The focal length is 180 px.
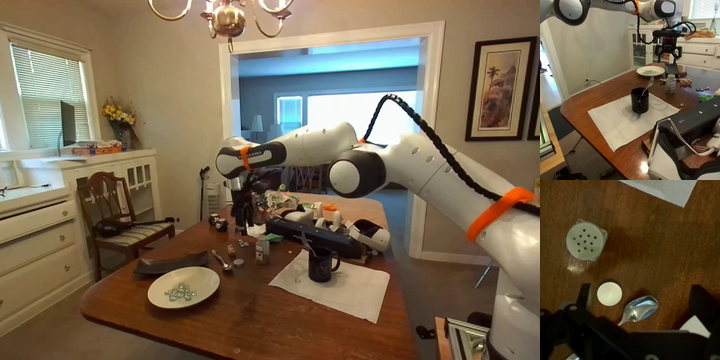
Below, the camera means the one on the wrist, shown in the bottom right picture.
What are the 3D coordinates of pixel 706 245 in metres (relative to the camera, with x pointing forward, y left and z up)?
(0.323, -0.124, 0.041)

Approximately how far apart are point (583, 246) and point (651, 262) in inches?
5.95

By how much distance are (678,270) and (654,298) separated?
62 millimetres

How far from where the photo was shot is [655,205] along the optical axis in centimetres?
29.6

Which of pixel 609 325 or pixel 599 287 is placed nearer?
pixel 609 325

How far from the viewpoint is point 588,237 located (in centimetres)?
18.8

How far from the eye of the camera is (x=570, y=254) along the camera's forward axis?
288 millimetres

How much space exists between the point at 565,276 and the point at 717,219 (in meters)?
0.263

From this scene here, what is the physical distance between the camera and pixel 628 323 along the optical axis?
0.328 metres

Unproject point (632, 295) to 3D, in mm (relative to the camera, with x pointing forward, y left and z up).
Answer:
(319, -3, -43)

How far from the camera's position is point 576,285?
0.299 meters

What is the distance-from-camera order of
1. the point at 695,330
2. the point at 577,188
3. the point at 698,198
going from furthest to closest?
the point at 695,330 → the point at 698,198 → the point at 577,188

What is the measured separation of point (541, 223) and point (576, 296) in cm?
13.1

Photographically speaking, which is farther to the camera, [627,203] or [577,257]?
[627,203]

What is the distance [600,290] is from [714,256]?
0.198 metres

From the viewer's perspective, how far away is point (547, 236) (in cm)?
27.6

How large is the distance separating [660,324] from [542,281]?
0.219 meters

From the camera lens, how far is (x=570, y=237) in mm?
185

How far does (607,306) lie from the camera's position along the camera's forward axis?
0.316 m

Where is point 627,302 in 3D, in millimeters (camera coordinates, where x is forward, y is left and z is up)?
(321, 5, -57)

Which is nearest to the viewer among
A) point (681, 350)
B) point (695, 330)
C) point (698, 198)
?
point (681, 350)

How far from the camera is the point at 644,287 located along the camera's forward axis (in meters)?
0.320

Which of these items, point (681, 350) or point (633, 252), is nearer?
point (681, 350)
